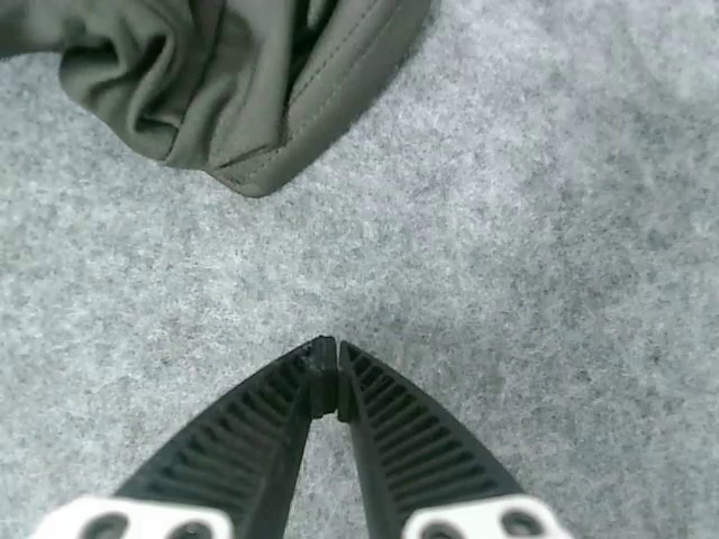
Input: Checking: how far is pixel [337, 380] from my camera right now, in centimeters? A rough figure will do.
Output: It's about 12 cm away.
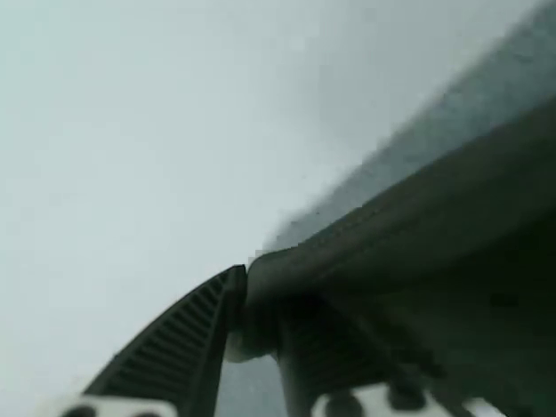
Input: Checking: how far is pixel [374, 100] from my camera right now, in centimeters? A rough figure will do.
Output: It's about 34 cm away.
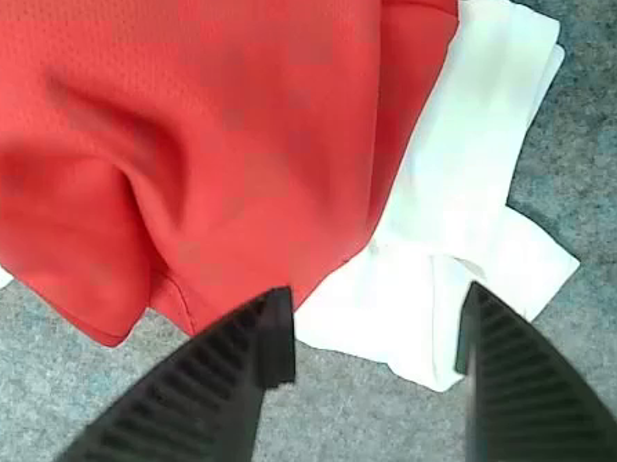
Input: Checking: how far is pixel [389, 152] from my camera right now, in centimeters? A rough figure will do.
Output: It's about 19 cm away.
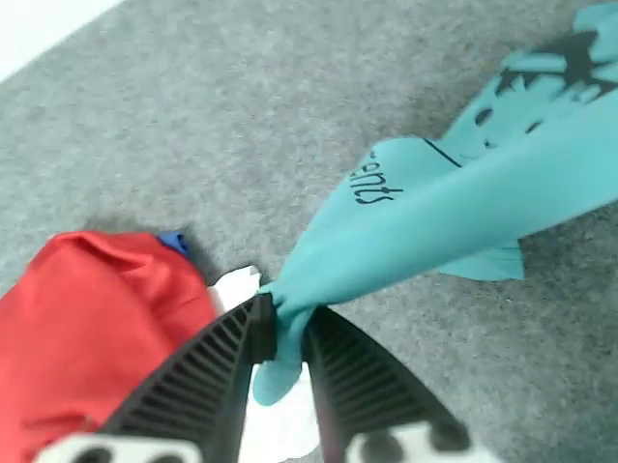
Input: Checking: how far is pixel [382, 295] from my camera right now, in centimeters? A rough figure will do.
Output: It's about 30 cm away.
